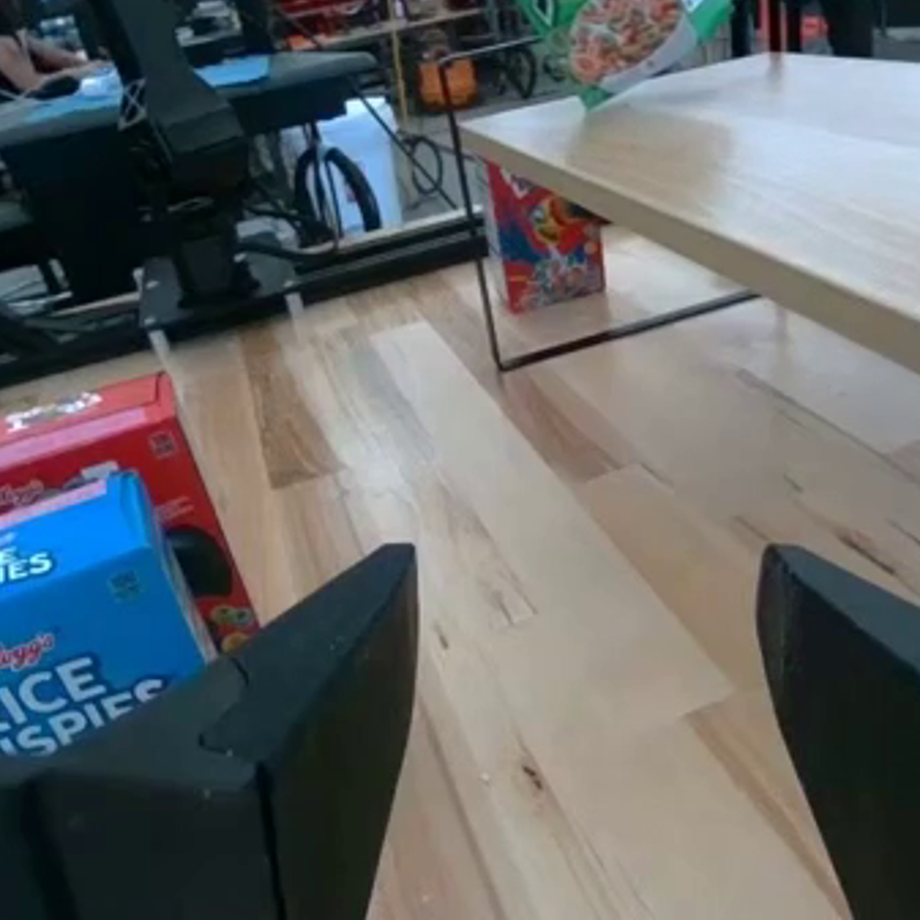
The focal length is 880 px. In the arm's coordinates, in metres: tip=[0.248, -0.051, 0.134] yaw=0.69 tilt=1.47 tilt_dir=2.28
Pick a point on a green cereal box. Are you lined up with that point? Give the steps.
Green cereal box: pixel (623, 1)
Spot straight below the gripper: below the image
Error right in the image ≈ 0.054 m
Error up in the image ≈ 0.395 m
Image right, in the arm's axes = (cos(yaw), sin(yaw)) = (cos(0.69), sin(0.69)) = (0.771, 0.637)
Image up, in the arm's axes = (-sin(yaw), cos(yaw)) = (-0.637, 0.771)
Move = error right × image right + error up × image up = 0.054 × (0.771, 0.637) + 0.395 × (-0.637, 0.771) = (-0.210, 0.339) m
Goal = tip + move = (0.248, -0.051) + (-0.210, 0.339) = (0.038, 0.288) m
Distance to move = √((-0.210)² + 0.339²) = 0.399 m
Lined up (within 0.02 m)? 0.399 ≥ 0.02, so no
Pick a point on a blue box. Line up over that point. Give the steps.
Blue box: pixel (4, 634)
Spot straight below the gripper: below the image
Error right in the image ≈ -0.140 m
Error up in the image ≈ 0.071 m
Image right, in the arm's axes = (cos(yaw), sin(yaw)) = (cos(0.69), sin(0.69)) = (0.771, 0.637)
Image up, in the arm's axes = (-sin(yaw), cos(yaw)) = (-0.637, 0.771)
Move = error right × image right + error up × image up = -0.140 × (0.771, 0.637) + 0.071 × (-0.637, 0.771) = (-0.153, -0.034) m
Goal = tip + move = (0.248, -0.051) + (-0.153, -0.034) = (0.095, -0.085) m
Distance to move = √((-0.153)² + (-0.034)²) = 0.157 m
Lined up before the move (within 0.02 m)? 0.157 ≥ 0.02, so no
